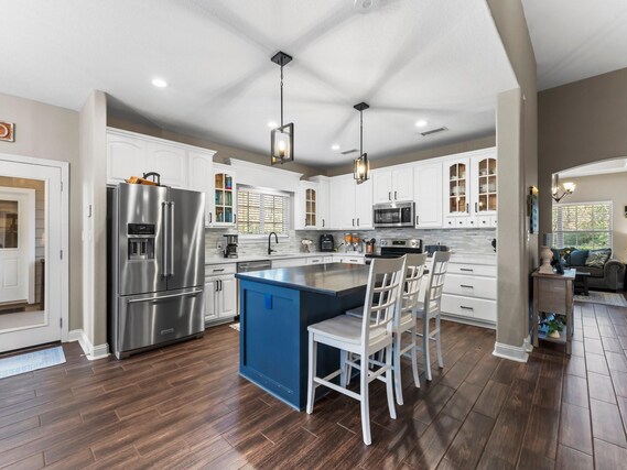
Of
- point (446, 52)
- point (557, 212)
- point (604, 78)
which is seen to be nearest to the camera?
point (446, 52)

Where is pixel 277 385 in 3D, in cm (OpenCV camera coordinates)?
(-28, 116, 235)

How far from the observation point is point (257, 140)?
15.3 feet

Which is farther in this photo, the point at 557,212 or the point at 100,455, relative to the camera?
the point at 557,212

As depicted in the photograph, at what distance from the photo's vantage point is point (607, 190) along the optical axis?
25.7 ft

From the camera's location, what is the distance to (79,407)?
7.06ft

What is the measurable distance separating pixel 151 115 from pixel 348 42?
2.56 m

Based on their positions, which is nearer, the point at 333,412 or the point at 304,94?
the point at 333,412

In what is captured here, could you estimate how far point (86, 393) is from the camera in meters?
2.34

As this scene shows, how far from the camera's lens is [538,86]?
443 cm

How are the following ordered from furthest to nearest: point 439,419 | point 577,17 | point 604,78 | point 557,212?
point 557,212 > point 604,78 > point 577,17 > point 439,419

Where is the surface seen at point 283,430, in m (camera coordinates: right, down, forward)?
(-0.19, 1.25, 1.95)

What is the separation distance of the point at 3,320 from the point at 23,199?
1290mm

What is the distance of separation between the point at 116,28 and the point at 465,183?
4.42m

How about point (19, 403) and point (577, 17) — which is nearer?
point (19, 403)

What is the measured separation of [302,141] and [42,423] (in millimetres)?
4223

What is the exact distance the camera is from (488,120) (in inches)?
159

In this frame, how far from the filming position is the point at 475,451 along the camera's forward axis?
1.81 meters

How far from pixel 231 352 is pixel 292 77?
2.81 meters

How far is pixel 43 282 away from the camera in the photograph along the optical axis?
327 centimetres

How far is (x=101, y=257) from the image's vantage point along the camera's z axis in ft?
10.0

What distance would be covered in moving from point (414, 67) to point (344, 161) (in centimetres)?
335

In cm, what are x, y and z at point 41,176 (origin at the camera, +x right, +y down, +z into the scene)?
(-300, -64, 324)
